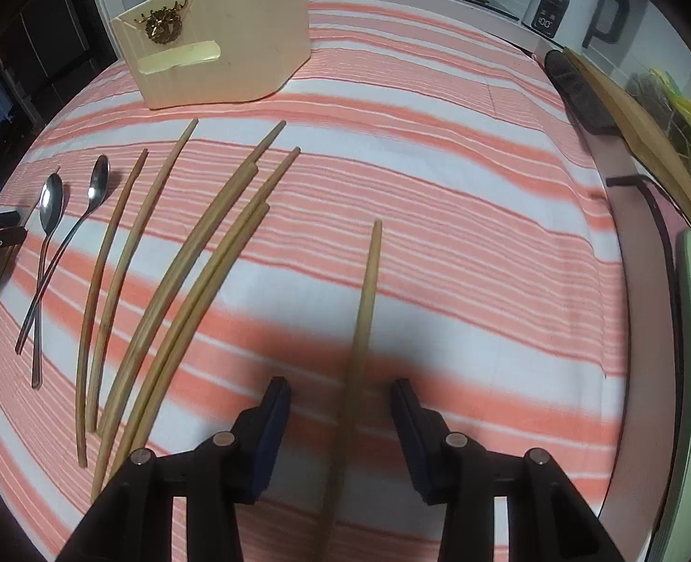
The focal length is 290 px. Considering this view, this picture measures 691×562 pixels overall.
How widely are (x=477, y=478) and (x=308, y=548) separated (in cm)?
8.9

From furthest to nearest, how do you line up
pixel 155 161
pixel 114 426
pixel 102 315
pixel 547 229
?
pixel 155 161 > pixel 547 229 > pixel 102 315 > pixel 114 426

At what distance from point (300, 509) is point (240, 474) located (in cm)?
5.6

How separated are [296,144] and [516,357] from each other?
0.18 m

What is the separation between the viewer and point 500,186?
0.541ft

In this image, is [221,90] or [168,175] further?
[221,90]

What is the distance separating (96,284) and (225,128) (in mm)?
143

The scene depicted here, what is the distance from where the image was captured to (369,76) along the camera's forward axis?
0.22 m

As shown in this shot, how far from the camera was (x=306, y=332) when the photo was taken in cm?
12.8

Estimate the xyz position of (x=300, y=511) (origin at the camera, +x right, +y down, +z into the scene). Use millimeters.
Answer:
(-19, 99, 94)

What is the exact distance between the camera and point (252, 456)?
68 millimetres

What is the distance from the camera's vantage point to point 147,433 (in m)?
0.10

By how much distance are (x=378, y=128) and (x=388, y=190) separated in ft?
0.20

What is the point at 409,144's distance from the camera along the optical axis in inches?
6.95

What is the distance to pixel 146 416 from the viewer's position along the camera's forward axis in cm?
10.6

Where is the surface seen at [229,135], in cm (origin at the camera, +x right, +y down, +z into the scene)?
(-8.4, -10.9, 18.0)

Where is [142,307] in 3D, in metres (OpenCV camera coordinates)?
(-0.111, 0.012, 0.130)

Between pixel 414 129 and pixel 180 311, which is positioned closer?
pixel 180 311

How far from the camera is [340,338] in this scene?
0.13 m

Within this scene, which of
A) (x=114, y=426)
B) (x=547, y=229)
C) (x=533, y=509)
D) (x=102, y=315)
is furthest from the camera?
(x=547, y=229)

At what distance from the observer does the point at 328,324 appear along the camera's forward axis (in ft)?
0.42

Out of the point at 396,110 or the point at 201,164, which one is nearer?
the point at 201,164

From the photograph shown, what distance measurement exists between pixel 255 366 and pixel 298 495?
0.203ft
